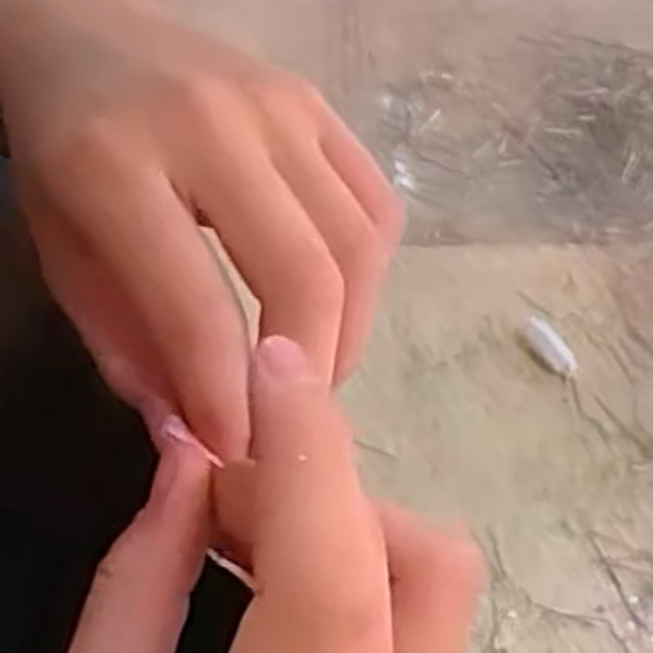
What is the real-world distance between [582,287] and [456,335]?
0.054 meters

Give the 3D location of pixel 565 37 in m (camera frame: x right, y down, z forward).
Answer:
(0.111, -0.134, 0.484)

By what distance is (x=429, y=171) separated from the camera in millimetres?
437

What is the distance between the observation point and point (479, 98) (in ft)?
1.506

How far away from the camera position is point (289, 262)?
0.723ft

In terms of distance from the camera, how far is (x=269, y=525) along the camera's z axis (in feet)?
0.543

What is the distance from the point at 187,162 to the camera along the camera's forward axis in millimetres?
221

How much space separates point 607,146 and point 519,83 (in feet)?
0.176

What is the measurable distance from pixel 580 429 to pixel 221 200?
0.627 ft

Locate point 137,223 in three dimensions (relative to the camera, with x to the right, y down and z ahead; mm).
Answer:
(-38, -21, 217)

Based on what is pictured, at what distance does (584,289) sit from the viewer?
15.73 inches

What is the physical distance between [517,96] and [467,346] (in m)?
0.134

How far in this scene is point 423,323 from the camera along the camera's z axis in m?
0.391

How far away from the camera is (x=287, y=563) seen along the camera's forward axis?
0.536 ft

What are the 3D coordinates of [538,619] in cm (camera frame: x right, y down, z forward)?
(6.5, 8.8, 32.8)

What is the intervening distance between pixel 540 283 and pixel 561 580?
11.6 cm

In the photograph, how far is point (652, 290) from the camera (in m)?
0.400
